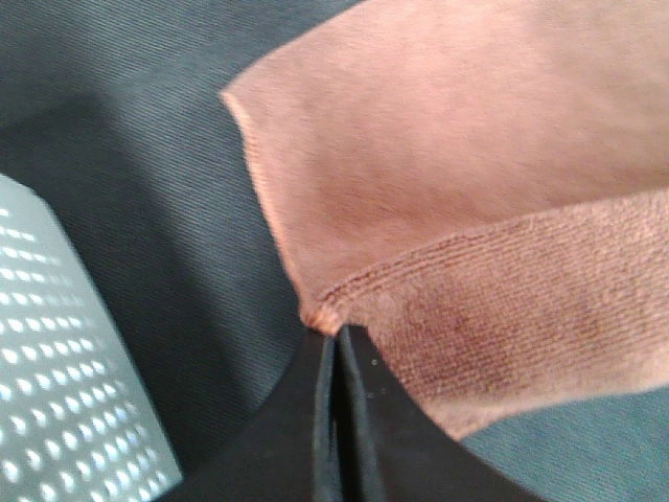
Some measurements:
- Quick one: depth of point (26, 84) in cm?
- Around 25.0 cm.
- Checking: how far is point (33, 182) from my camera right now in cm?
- Around 24.1 cm.
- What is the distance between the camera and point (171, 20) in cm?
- Around 25.6 cm.
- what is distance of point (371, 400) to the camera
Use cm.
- Around 8.5 cm.
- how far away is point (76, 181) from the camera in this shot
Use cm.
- Around 24.3 cm.
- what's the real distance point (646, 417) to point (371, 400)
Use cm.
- Around 21.2 cm.
